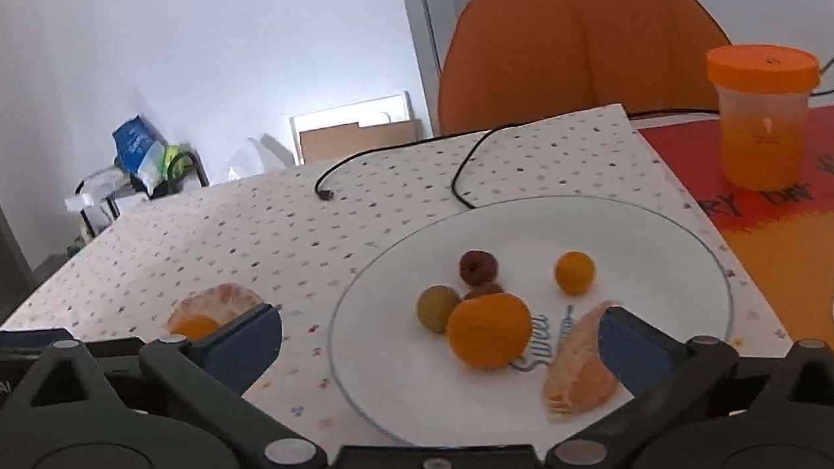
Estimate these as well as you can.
Prompt: With zero at the image's left edge, would a horizontal ruler reading at the larger orange at 491,328 exceed one at the orange-lidded jar?
Response: No.

Prompt: Which side of the orange-lidded jar is the inner side, facing the larger orange at 491,328, in the image, right or left?
Response: Left.

Prompt: After rotating the image 180 degrees, would the larger orange at 491,328 be shown lower than the orange-lidded jar?
Response: No.

